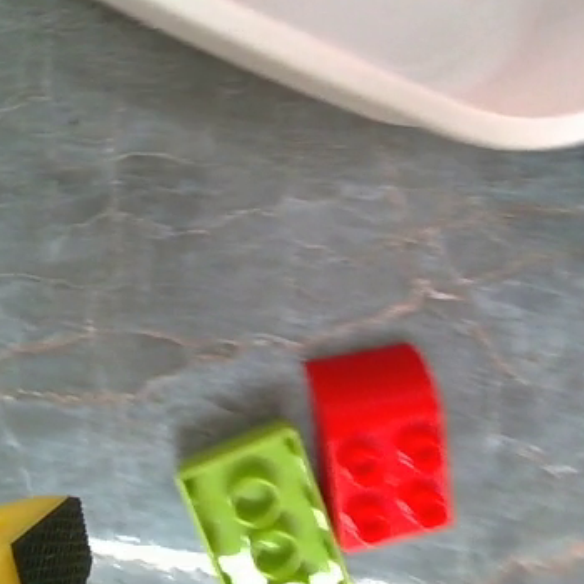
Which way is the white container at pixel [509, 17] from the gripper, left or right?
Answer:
right
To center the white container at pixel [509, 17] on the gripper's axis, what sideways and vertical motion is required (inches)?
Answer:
1.8 in right and 2.4 in up
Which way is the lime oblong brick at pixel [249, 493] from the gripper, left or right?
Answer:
left
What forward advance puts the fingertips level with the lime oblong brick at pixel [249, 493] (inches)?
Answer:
2.4 in
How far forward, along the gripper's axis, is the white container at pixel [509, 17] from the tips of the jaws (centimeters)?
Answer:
12.4 cm
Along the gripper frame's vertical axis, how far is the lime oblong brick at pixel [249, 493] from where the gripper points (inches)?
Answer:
2.0 in down
